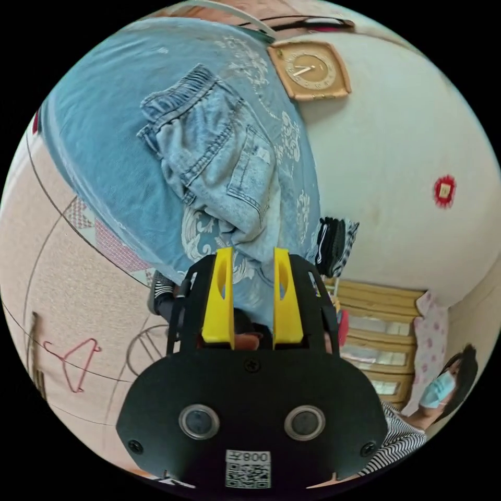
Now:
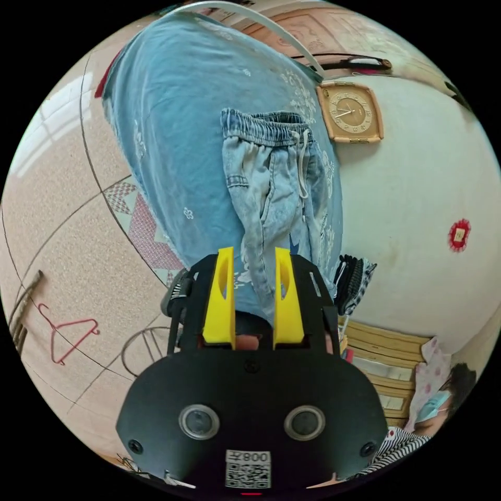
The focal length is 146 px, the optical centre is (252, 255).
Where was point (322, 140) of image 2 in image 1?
[279, 101]
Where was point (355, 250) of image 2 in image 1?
[334, 210]
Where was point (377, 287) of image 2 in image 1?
[362, 244]
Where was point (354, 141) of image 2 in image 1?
[318, 98]
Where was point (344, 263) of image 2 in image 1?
[325, 225]
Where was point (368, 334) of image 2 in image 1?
[360, 291]
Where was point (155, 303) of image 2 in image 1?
[142, 306]
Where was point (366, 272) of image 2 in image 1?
[348, 233]
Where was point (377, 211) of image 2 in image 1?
[352, 168]
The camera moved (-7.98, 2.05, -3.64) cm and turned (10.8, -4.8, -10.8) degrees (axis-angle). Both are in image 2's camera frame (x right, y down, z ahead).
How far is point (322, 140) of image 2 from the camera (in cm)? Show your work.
Same point in image 1: (279, 101)
Lens distortion: too large to triangulate
Estimated depth ≈ 57.4 cm
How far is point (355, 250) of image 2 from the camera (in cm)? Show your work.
Same point in image 1: (334, 210)
Lens distortion: too large to triangulate
Estimated depth ≈ 121.7 cm
